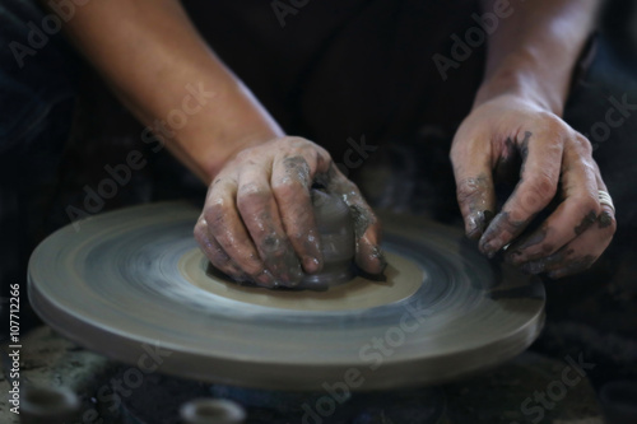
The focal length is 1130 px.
Distance of the spinning wheel disc at 282,330 from the lens, in cm?
Answer:
77.6
Distance of the surface at 492,236 from the lens, in cm?
Answer:
83.1
Distance of the surface at 172,134 from the lens, in cm?
Answer:
97.5
Distance of the surface at 635,210 from the lens, in cm?
Answer:
105.1
